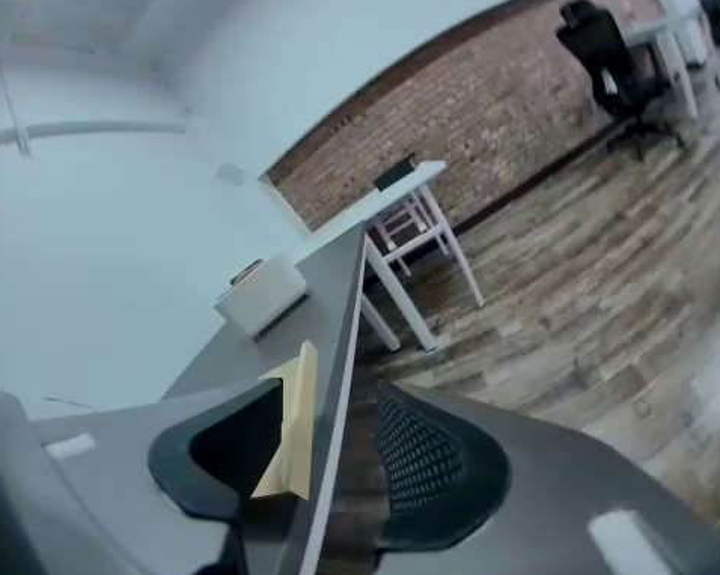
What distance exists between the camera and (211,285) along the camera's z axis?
96.4 centimetres

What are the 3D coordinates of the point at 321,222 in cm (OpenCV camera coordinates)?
(-31.4, -54.8, 181.4)

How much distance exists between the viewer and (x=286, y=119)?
1326 millimetres

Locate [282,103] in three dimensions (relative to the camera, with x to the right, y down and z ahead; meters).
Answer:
(-0.517, -1.317, 1.260)

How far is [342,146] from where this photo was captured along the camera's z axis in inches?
59.57

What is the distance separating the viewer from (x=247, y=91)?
119.5cm

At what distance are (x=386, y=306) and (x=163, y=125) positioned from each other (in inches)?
80.24

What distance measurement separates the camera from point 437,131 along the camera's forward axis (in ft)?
4.63

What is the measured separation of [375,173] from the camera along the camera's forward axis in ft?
5.25

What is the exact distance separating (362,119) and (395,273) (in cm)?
123.5

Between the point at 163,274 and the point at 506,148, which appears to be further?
the point at 506,148

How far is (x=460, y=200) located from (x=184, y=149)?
2.09 meters

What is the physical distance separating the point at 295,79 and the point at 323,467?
192.9 cm

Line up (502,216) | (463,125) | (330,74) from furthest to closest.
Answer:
(502,216), (463,125), (330,74)

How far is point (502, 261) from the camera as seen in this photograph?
4.182 feet

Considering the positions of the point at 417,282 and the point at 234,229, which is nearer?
the point at 234,229

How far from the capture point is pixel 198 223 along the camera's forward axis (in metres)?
1.03
